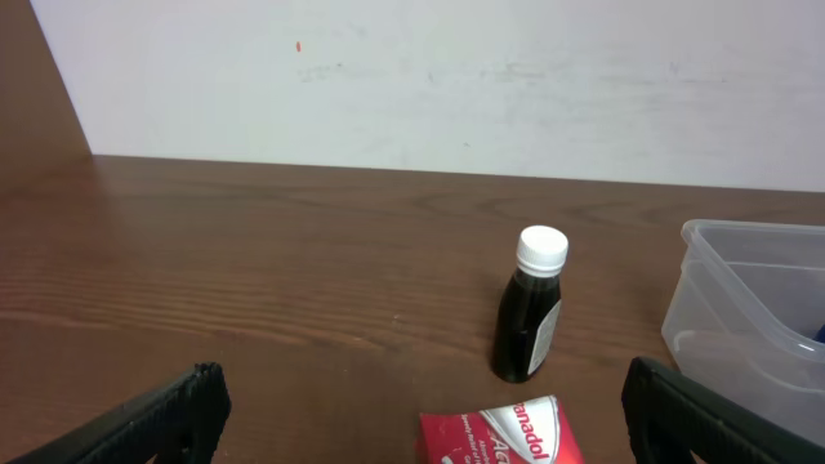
### Suppose a robot must pull the white cap seen at (543, 242), not push it, so it lines up with the image centre. Which side of the white cap seen at (543, 242) should the gripper hold, right or left?
left

### If you crop this photo a little at a time from the bottom edge, which of the red packet seen at (517, 433) or the white cap seen at (543, 242) gets cut off first?
the red packet

### Scanning this image left to right, as in English, would you reach the white cap seen at (543, 242) after or before the centre?
after

### With image rows numbered from the top starting at zero, is the row number of the white cap seen at (543, 242) larger than that of the red packet seen at (517, 433)?
no

